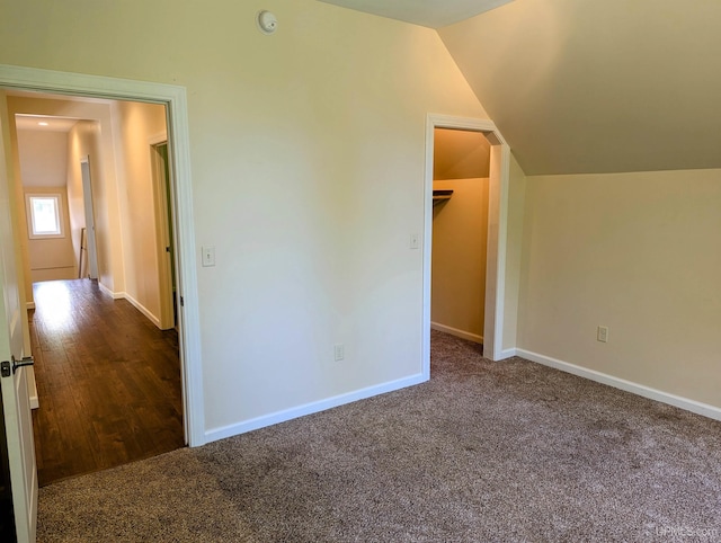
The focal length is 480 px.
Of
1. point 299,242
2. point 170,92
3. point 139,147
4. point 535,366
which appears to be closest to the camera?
point 170,92

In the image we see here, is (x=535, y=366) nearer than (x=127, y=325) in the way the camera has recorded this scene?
Yes

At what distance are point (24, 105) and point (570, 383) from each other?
23.0 feet

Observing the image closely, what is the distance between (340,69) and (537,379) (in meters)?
2.85

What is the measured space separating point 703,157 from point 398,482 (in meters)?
2.78

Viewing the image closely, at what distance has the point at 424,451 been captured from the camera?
2.83 m

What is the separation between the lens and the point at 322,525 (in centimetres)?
219

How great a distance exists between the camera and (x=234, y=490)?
2461 mm

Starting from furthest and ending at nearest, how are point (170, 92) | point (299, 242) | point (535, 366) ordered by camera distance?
point (535, 366) → point (299, 242) → point (170, 92)

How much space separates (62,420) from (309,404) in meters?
1.69

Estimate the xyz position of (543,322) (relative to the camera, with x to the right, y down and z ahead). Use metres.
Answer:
(1.64, 0.46, 4.29)

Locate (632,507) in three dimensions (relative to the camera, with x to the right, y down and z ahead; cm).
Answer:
(131, 114, 232)

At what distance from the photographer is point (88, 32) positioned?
7.66ft

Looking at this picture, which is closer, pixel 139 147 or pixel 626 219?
pixel 626 219

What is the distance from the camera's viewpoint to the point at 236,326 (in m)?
2.98

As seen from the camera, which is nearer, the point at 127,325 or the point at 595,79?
the point at 595,79

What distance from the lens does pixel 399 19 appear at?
333 centimetres

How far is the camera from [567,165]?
386cm

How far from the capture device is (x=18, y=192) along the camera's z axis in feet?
15.7

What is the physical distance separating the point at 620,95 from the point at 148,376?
163 inches

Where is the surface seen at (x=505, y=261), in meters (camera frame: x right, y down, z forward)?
(1.29, -0.09, 4.26)

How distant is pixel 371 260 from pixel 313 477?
1.53m

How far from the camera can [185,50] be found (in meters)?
2.62
